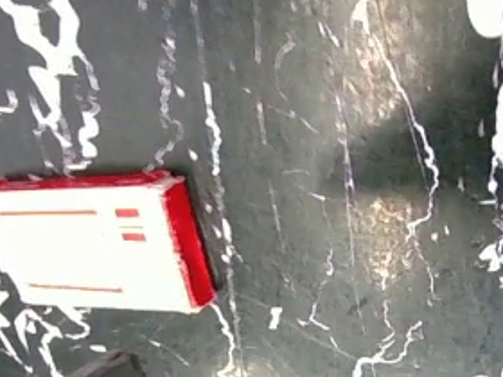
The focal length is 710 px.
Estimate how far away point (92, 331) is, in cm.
24.3
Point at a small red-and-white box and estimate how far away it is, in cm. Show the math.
Location: (112, 241)
Edges: (91, 176), (99, 306)
Size in the image = sqrt((99 - 91)^2 + (306 - 176)^2) = 130 px
Real size ≈ 4.0 cm
Depth = focal length * real size / size in the image = 710 * 4.0 / 130 = 21.8 cm
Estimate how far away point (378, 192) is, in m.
0.17
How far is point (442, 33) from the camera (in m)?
0.15
